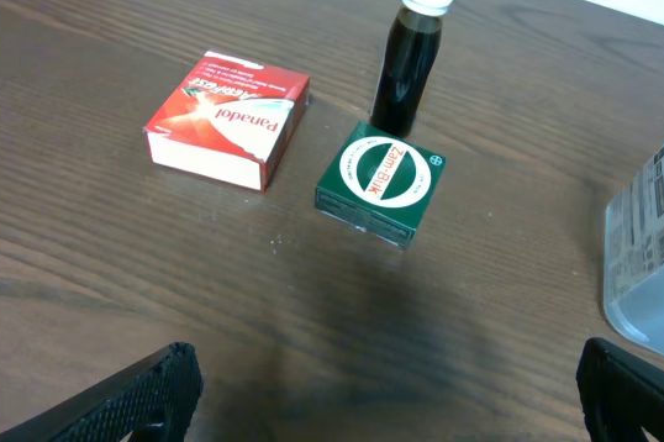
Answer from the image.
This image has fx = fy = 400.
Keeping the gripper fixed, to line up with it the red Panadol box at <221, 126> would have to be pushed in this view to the right.
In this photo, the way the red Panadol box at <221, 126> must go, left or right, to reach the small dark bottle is right.
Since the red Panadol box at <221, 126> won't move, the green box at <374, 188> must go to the left in the image to meet it.
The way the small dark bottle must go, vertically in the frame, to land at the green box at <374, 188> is down.
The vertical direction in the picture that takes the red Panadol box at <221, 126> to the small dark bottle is up.
